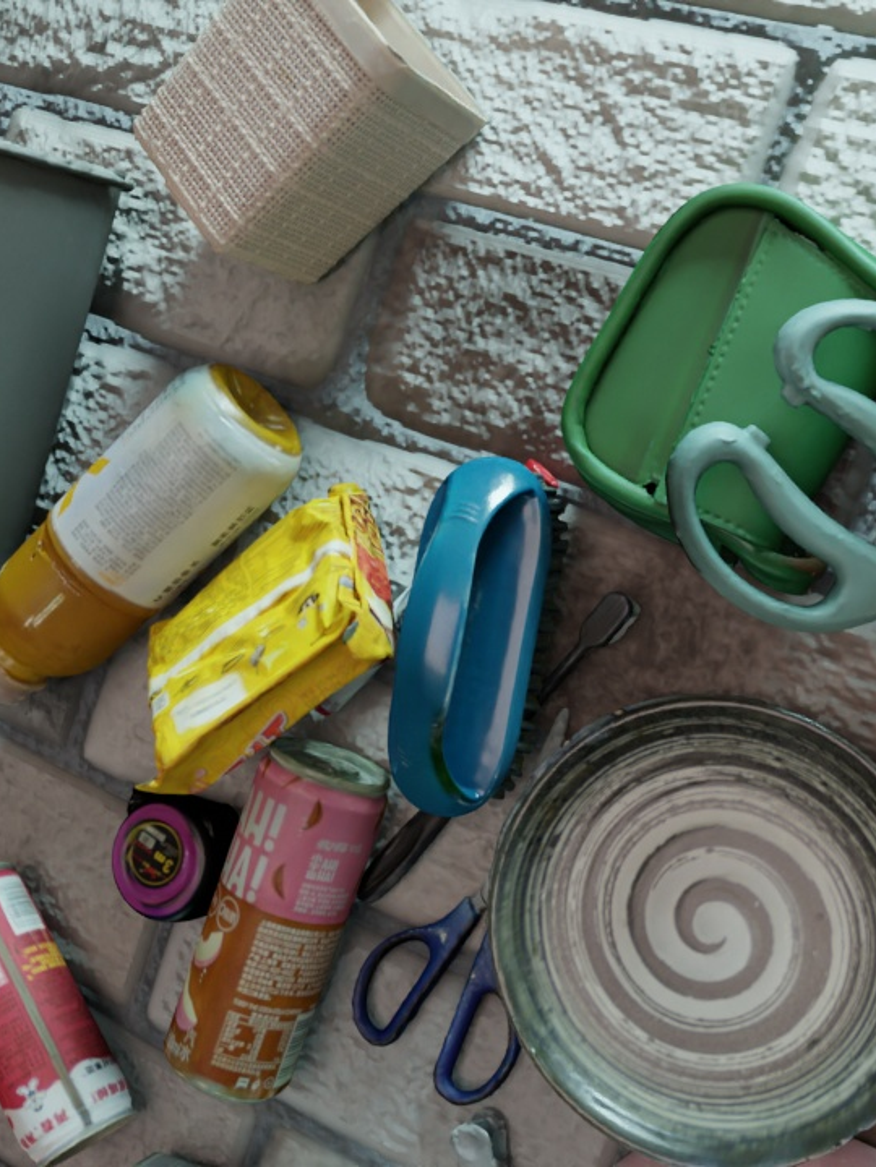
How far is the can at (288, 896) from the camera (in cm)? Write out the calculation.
Opposite edges: (335, 744), (217, 1094)
True span across the line of sight ~ 15.8 cm
Span in pixels = sqrt((335 - 217)**2 + (1094 - 744)**2) = 369 px
Focal length ~ 1490 px
Depth = focal length * true span / span in pixels = 1490 * 15.8 / 369 = 63.8 cm
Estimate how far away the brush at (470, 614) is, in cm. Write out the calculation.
Opposite edges: (497, 457), (436, 816)
True span across the line of sight ~ 14.2 cm
Span in pixels = sqrt((497 - 436)**2 + (816 - 457)**2) = 364 px
Depth = focal length * true span / span in pixels = 1490 * 14.2 / 364 = 58.1 cm
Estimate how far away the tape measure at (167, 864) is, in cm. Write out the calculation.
Opposite edges: (190, 795), (148, 919)
True span across the line of sight ~ 5.9 cm
Span in pixels = sqrt((190 - 148)**2 + (919 - 795)**2) = 131 px
Depth = focal length * true span / span in pixels = 1490 * 5.9 / 131 = 67.1 cm
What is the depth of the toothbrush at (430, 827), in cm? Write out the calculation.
Opposite edges: (630, 597), (357, 898)
True span across the line of sight ~ 17.0 cm
Span in pixels = sqrt((630 - 357)**2 + (898 - 597)**2) = 406 px
Depth = focal length * true span / span in pixels = 1490 * 17.0 / 406 = 62.4 cm
